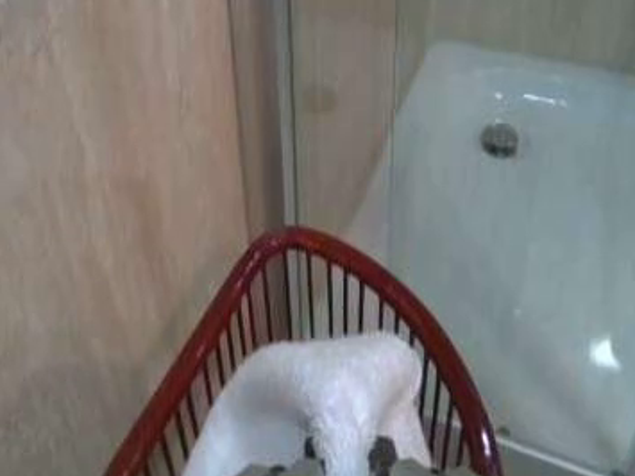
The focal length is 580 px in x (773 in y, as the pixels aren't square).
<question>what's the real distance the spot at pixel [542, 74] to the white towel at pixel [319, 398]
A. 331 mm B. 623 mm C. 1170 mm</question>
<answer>A.</answer>
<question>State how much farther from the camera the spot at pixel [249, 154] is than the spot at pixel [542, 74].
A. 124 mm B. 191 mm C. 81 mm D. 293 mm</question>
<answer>C.</answer>
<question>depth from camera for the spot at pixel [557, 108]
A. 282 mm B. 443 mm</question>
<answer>B.</answer>
